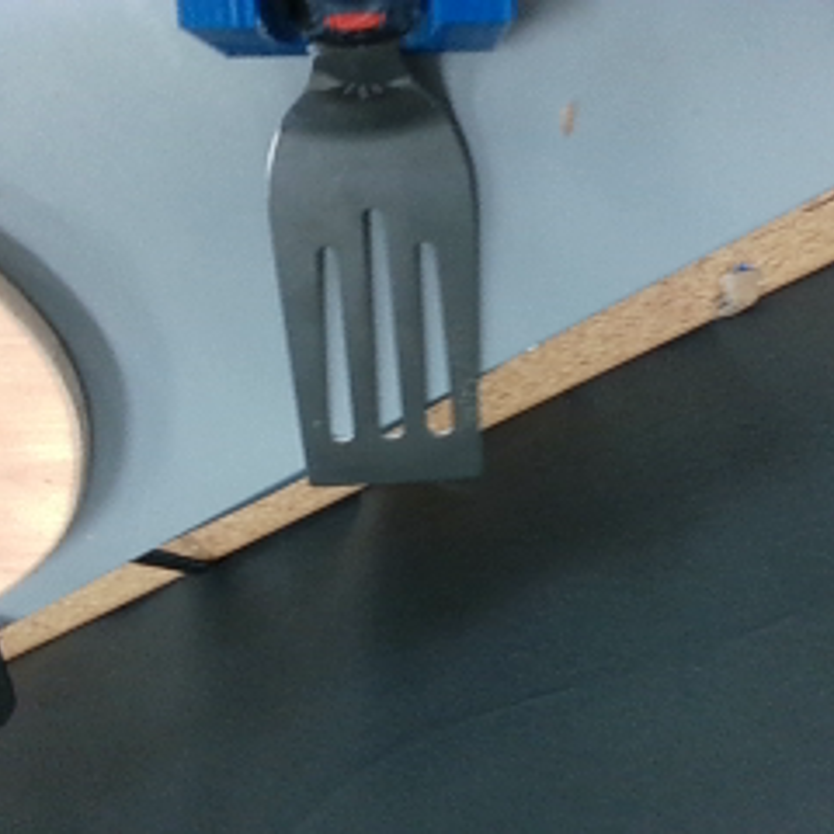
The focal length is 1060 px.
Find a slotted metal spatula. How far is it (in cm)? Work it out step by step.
Pixel: (373, 196)
Edge pixels: (276, 241), (477, 241)
Span in the image = 477 - 276 = 201 px
True span ≈ 4.2 cm
Depth = focal length · true span / span in the image = 1060 · 4.2 / 201 = 22.1 cm
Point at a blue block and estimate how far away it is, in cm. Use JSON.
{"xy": [456, 29], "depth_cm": 16.5}
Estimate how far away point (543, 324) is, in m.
0.24
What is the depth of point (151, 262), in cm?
22.5
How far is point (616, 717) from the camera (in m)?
0.34
